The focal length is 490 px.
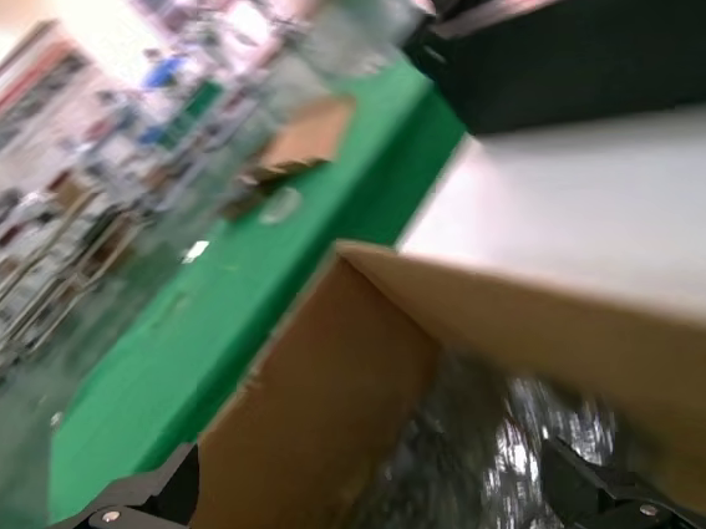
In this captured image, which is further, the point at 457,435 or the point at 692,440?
the point at 457,435

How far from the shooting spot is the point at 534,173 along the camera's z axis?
0.50 meters

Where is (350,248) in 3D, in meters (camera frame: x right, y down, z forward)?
(-0.002, -0.011, 0.327)

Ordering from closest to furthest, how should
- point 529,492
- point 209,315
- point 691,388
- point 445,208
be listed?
point 691,388, point 529,492, point 445,208, point 209,315

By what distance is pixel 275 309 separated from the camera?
827mm

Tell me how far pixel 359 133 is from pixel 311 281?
13.93 inches

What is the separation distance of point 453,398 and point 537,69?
317 millimetres

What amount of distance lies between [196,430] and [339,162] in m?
0.56

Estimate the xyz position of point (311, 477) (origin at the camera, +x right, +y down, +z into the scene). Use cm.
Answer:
(-3.0, 15.8, 36.5)

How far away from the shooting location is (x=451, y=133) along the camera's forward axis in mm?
967

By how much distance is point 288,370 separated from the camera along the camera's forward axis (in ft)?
1.11

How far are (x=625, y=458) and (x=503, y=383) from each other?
0.09 meters

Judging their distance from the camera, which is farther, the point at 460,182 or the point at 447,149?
the point at 447,149

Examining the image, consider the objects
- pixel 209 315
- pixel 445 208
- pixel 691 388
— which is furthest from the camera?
pixel 209 315

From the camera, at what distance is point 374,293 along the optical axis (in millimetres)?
361

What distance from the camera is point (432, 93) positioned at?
94.5cm

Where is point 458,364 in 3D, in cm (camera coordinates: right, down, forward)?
(8.6, 8.1, 39.9)

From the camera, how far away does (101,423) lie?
96.9 centimetres

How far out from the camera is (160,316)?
1.16 meters

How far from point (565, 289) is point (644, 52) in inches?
11.84

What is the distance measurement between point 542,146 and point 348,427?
1.172ft

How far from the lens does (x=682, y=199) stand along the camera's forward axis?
36.4cm
